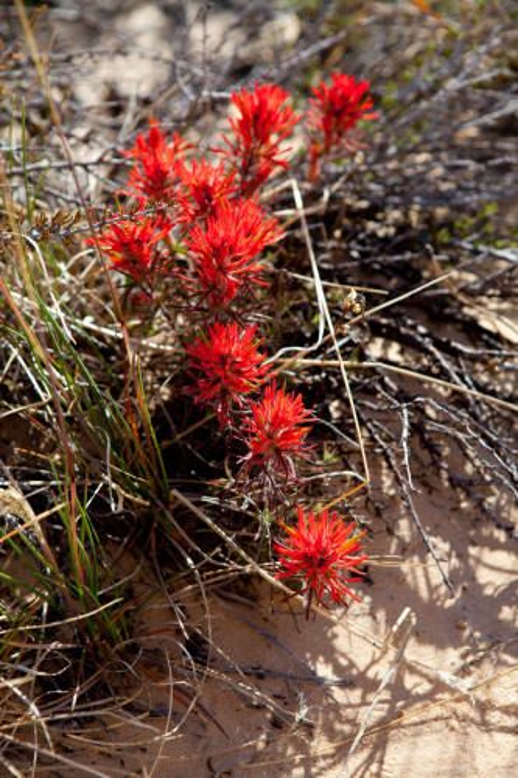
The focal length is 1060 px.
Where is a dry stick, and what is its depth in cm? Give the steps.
Position in the image: (315, 607)
Endpoints: (171, 492), (464, 691)
Apparent span = √((464 − 171)² + (691 − 492)²) = 354 px
Physical span ≈ 17.4 cm
Depth = focal length × physical span / apparent span = 1060 × 17.4 / 354 = 52.1 cm
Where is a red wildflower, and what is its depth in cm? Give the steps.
Position in the image: (321, 554)
Endpoints: (299, 506), (339, 601)
Apparent span = √((339 − 299)² + (601 − 506)²) = 103 px
Physical span ≈ 4.6 cm
Depth = focal length × physical span / apparent span = 1060 × 4.6 / 103 = 47.3 cm
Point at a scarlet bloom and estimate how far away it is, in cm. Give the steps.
Position in the image: (259, 133)
Endpoints: (248, 192), (269, 84)
Apparent span = √((269 − 248)² + (192 − 84)²) = 110 px
Physical span ≈ 5.6 cm
Depth = focal length × physical span / apparent span = 1060 × 5.6 / 110 = 54.0 cm
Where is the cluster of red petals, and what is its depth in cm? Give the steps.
Position in the image: (229, 251)
Endpoints: (207, 302), (254, 199)
Apparent span = √((254 − 207)² + (302 − 199)²) = 113 px
Physical span ≈ 5.2 cm
Depth = focal length × physical span / apparent span = 1060 × 5.2 / 113 = 48.8 cm
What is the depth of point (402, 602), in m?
0.566
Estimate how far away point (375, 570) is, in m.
0.577
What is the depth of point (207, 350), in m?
0.485
